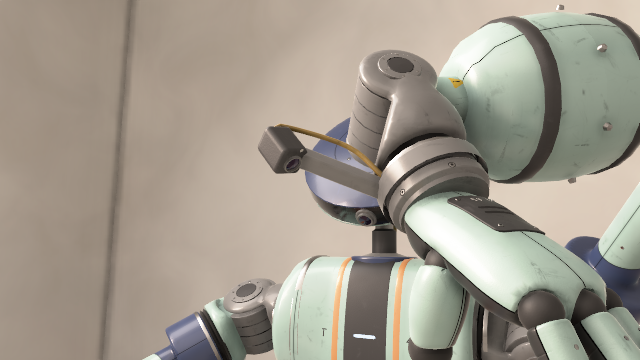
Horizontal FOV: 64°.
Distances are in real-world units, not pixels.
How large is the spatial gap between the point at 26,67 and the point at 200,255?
87.7 centimetres

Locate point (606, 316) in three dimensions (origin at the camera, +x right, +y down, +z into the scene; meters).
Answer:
(0.111, 0.053, 0.198)

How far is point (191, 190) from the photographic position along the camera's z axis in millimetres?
1850

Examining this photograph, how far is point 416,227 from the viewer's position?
263 mm

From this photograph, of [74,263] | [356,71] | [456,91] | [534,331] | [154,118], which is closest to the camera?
[534,331]

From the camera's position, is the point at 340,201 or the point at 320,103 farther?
the point at 320,103

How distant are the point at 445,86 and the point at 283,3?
1.549m

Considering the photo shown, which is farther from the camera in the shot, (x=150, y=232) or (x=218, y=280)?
(x=150, y=232)

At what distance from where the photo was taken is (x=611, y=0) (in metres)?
1.272

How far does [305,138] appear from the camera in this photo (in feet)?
5.404

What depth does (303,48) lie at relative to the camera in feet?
5.580

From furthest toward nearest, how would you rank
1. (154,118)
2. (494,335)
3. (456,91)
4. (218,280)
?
(154,118) → (218,280) → (494,335) → (456,91)

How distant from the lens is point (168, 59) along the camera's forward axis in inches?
78.87

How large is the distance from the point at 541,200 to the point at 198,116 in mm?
1210

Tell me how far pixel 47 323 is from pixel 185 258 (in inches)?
20.24

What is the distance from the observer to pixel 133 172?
200.9 cm

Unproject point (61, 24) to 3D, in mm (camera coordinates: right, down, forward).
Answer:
(-950, -571, 1867)

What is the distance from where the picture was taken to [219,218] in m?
1.770

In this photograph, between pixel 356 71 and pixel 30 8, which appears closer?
pixel 356 71

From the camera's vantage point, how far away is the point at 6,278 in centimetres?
164.7

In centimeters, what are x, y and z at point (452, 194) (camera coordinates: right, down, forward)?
(7.1, 0.8, 27.3)

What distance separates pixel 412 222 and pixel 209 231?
1.585 meters

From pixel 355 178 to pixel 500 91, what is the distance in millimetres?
110
